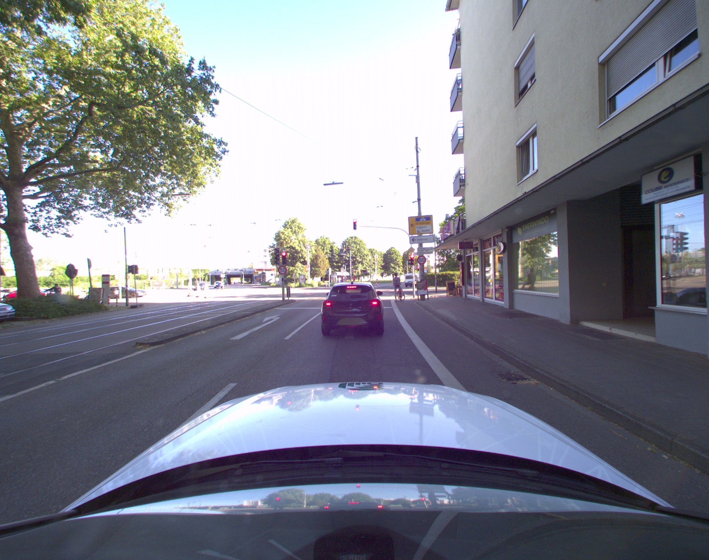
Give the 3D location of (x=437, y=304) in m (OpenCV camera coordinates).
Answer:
(4.13, 1.21, 13.44)

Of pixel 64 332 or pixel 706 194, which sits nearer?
pixel 706 194

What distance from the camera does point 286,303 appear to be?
54.6ft

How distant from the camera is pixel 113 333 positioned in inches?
328

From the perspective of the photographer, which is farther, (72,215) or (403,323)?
(72,215)

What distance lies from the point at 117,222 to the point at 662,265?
3245 centimetres

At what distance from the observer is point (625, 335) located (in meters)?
5.55

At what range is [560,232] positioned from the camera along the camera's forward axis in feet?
23.7

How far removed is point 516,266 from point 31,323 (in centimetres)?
2100

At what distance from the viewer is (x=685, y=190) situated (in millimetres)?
4187

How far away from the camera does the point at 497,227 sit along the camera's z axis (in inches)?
421

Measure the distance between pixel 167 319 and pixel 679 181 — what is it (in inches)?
587

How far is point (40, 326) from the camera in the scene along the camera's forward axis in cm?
1102

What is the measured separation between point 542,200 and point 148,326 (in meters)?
12.7

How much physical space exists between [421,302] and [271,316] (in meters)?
8.36

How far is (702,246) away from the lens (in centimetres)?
400

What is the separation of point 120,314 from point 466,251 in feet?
64.1

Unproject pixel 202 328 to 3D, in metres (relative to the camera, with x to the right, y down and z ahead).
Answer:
(-4.56, 1.44, 8.24)

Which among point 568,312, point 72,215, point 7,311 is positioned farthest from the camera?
point 72,215

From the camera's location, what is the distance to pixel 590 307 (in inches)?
273

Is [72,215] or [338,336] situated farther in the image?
[72,215]

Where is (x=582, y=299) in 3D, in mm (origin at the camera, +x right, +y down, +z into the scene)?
(5860, 483, 6942)

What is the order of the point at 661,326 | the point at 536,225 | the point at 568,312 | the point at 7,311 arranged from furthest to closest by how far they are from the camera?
the point at 7,311, the point at 536,225, the point at 568,312, the point at 661,326
